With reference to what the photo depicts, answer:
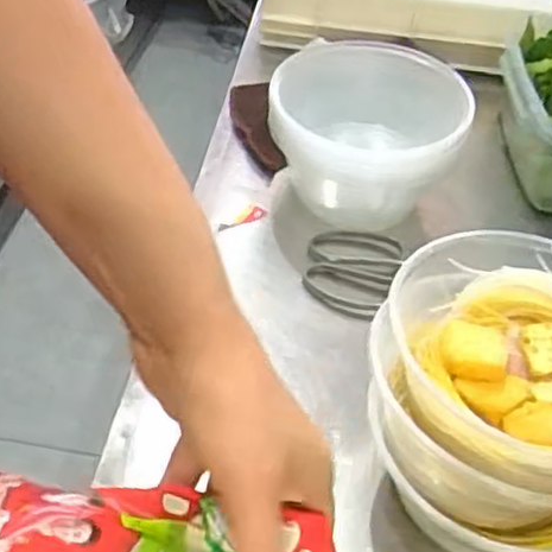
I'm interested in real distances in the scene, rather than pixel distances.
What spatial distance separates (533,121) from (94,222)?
0.525 meters

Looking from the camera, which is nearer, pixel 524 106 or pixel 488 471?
pixel 488 471

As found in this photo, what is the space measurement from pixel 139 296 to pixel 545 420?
26.9 centimetres

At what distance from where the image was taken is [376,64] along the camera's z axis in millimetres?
761

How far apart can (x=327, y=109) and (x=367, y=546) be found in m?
0.433

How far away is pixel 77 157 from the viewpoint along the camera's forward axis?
28.3 cm

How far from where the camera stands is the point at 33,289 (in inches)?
63.30

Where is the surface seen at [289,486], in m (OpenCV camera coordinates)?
(0.004, 0.078, 0.308)

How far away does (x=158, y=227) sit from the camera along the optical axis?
0.286m

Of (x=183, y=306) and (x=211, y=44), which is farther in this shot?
(x=211, y=44)

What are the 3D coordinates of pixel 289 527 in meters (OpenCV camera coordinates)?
(0.004, 0.094, 0.310)

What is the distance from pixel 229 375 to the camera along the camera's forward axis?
0.285 m

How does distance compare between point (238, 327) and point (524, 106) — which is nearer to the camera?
point (238, 327)

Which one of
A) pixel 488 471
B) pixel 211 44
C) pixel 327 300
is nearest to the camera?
pixel 488 471

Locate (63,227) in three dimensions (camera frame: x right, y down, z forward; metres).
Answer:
(-0.079, -0.018, 0.297)

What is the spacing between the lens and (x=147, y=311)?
0.293 m

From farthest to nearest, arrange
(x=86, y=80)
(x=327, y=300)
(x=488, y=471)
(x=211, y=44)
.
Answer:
(x=211, y=44) > (x=327, y=300) > (x=488, y=471) > (x=86, y=80)

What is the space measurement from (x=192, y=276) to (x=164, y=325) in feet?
0.070

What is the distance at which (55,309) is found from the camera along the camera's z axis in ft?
5.281

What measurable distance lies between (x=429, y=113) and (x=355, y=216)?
0.126 m

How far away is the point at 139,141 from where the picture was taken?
0.955ft

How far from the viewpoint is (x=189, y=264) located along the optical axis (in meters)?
0.287

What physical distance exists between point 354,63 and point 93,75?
0.521m
